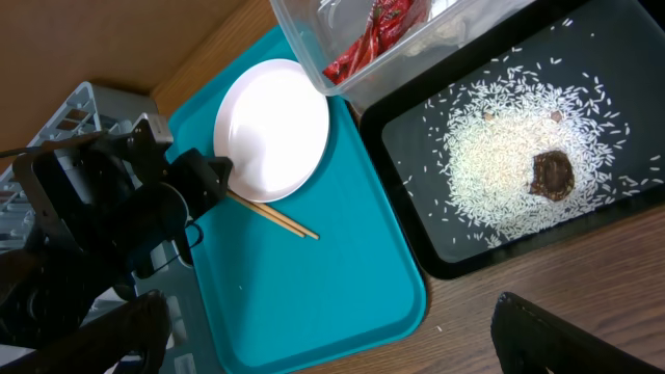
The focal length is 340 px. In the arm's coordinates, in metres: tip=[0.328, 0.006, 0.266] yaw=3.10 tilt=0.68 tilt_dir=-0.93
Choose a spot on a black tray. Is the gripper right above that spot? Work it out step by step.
Black tray: at (627, 45)
Spot straight below the gripper: (454, 241)
Error right in the image ~ 0.142 m
Error up in the image ~ 0.170 m
Image right, in the arm's axes = (cos(yaw), sin(yaw)) = (cos(3.10), sin(3.10)) = (-0.999, 0.042)
Image up, in the arm's axes = (-sin(yaw), cos(yaw)) = (-0.042, -0.999)
Move = error right * image right + error up * image up = 0.142 * (-0.999, 0.042) + 0.170 * (-0.042, -0.999) = (-0.149, -0.164) m
Goal = tip + move = (0.328, 0.006) + (-0.149, -0.164) = (0.179, -0.158) m
Distance to move = sqrt((-0.149)**2 + (-0.164)**2) = 0.222 m
Lined up (within 0.02 m)? 0.222 >= 0.02, so no
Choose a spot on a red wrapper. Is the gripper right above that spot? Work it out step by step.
Red wrapper: at (387, 22)
Spot straight below the gripper: (454, 241)
Error right in the image ~ -0.049 m
Error up in the image ~ 0.211 m
Image right, in the arm's axes = (cos(yaw), sin(yaw)) = (cos(3.10), sin(3.10)) = (-0.999, 0.042)
Image up, in the arm's axes = (-sin(yaw), cos(yaw)) = (-0.042, -0.999)
Move = error right * image right + error up * image up = -0.049 * (-0.999, 0.042) + 0.211 * (-0.042, -0.999) = (0.040, -0.213) m
Goal = tip + move = (0.328, 0.006) + (0.040, -0.213) = (0.368, -0.207) m
Distance to move = sqrt(0.040**2 + (-0.213)**2) = 0.217 m
Lined up (within 0.02 m)? 0.217 >= 0.02, so no
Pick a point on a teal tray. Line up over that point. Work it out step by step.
Teal tray: at (310, 300)
Spot straight below the gripper: (454, 241)
Error right in the image ~ -0.168 m
Error up in the image ~ -0.079 m
Image right, in the arm's axes = (cos(yaw), sin(yaw)) = (cos(3.10), sin(3.10)) = (-0.999, 0.042)
Image up, in the arm's axes = (-sin(yaw), cos(yaw)) = (-0.042, -0.999)
Move = error right * image right + error up * image up = -0.168 * (-0.999, 0.042) + (-0.079) * (-0.042, -0.999) = (0.171, 0.072) m
Goal = tip + move = (0.328, 0.006) + (0.171, 0.072) = (0.499, 0.078) m
Distance to move = sqrt(0.171**2 + 0.072**2) = 0.186 m
Lined up to begin with (within 0.02 m)? 0.186 >= 0.02, so no
